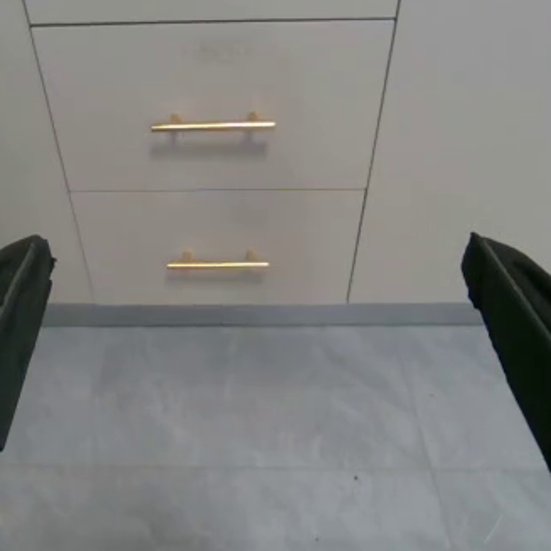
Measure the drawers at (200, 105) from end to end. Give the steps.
True size: about 41.3 cm
Opposite edges: (53, 105), (376, 105)
Apparent size = 376 - 53 = 323 px
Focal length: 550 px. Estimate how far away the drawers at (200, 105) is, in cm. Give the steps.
Distance = focal length * true size / apparent size = 550 * 41.3 / 323 = 70.3 cm
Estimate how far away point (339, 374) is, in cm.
90.1
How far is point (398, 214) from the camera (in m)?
0.81
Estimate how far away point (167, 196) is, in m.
0.80
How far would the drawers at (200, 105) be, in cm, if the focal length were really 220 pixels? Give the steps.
Distance = focal length * true size / apparent size = 220 * 41.3 / 323 = 28.1 cm
